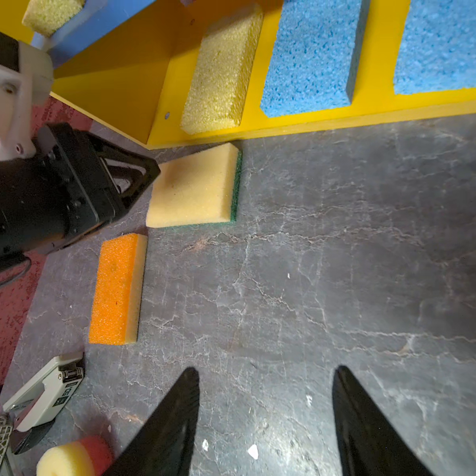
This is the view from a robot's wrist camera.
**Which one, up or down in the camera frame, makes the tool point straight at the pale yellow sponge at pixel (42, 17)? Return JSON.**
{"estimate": "up"}

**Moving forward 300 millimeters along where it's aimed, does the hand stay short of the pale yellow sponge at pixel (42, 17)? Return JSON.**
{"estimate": false}

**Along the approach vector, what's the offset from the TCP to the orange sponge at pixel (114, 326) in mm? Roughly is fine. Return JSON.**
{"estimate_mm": 155}

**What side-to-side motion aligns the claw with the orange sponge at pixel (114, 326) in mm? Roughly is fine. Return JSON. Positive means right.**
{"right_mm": -162}

